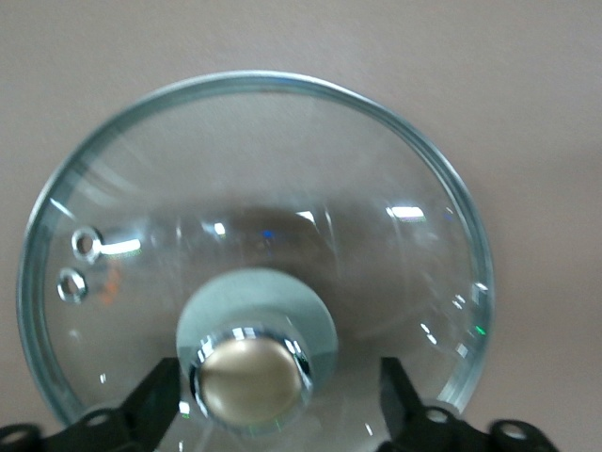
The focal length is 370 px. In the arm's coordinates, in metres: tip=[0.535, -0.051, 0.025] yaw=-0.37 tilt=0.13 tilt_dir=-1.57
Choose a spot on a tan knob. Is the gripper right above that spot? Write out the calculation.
Tan knob: pixel (252, 379)
Spot straight below the gripper: (281, 368)
Offset right in the image ~ -0.009 m
Offset up in the image ~ 0.013 m (measured in the arm's xy plane; from this camera angle, the point appears below the landing spot)
Image right, in the arm's axes = (cos(yaw), sin(yaw)) = (cos(-0.37), sin(-0.37)) = (0.932, -0.362)
Image up, in the arm's axes = (-sin(yaw), cos(yaw)) = (0.362, 0.932)
Move = offset right * image right + offset up * image up = -0.009 * (0.932, -0.362) + 0.013 * (0.362, 0.932) = (-0.004, 0.015) m
New position = tip + move = (0.535, -0.051) + (-0.004, 0.015) = (0.531, -0.036) m
Length of the move = sqrt((-0.004)**2 + 0.015**2) = 0.016 m
Lined up (within 0.02 m)? 0.016 < 0.02, so yes
